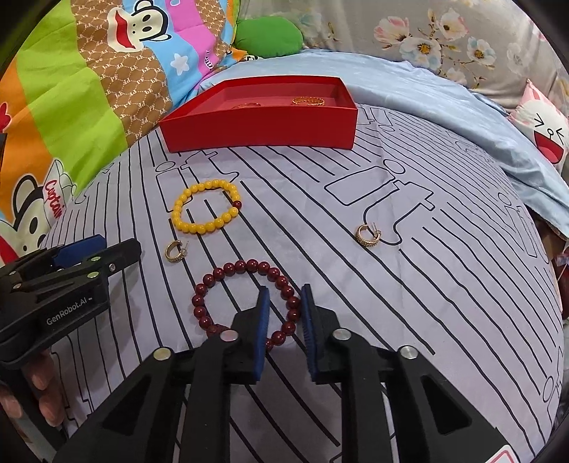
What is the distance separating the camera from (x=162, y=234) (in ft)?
0.540

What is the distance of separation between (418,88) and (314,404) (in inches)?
27.06

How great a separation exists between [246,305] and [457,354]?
0.452ft

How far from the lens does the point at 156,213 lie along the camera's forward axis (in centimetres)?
18.0

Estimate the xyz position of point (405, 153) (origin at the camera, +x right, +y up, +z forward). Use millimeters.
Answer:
(148, 107, 229)

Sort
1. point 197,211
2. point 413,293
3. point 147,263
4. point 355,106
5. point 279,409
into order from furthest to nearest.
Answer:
point 355,106, point 197,211, point 147,263, point 413,293, point 279,409

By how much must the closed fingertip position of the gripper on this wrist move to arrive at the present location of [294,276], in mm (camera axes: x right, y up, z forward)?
(4, 13, 8)

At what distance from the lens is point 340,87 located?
0.316 metres

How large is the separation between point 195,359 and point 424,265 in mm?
149

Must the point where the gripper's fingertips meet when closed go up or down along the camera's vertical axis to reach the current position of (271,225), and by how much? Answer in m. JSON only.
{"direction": "up", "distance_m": 0.047}

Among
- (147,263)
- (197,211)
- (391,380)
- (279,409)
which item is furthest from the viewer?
(197,211)

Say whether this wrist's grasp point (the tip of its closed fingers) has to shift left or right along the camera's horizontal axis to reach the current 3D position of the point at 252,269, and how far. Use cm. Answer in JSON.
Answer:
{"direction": "left", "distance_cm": 2.2}

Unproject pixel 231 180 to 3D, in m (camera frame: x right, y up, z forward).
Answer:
(-0.051, 0.056, 0.200)

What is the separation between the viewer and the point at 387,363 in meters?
0.065

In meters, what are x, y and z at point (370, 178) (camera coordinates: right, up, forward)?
(0.081, 0.058, 0.194)

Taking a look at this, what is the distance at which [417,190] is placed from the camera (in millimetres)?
183

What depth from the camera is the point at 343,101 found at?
27.6cm

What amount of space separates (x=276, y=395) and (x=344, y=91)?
0.374 m

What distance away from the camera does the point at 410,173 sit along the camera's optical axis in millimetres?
200

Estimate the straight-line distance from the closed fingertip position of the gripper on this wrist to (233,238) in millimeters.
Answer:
61

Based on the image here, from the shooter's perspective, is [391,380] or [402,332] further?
[402,332]

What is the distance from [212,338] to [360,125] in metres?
0.320

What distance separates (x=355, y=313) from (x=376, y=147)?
0.663 ft

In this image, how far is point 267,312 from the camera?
0.323 feet

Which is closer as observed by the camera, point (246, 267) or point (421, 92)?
point (246, 267)

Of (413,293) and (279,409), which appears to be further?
(413,293)

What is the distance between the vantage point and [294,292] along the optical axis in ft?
0.424
